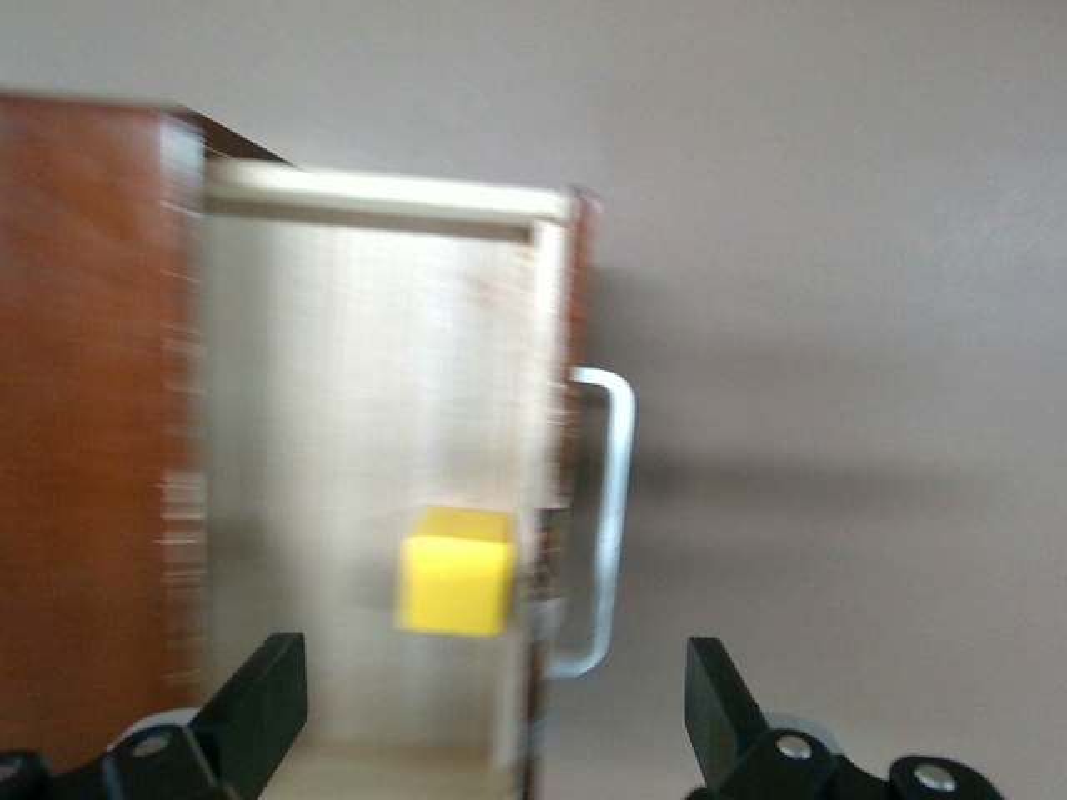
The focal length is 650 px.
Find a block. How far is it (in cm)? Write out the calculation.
Position in the image: (457, 557)
Edge pixels: (450, 634), (462, 508)
Size in the image = √((462 - 450)² + (634 - 508)²) = 127 px
Real size ≈ 6.6 cm
Distance from the camera = focal length · real size / size in the image = 650 · 6.6 / 127 = 33.8 cm
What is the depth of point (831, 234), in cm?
44.8
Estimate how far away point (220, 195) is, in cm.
28.3
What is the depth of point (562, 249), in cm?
28.8
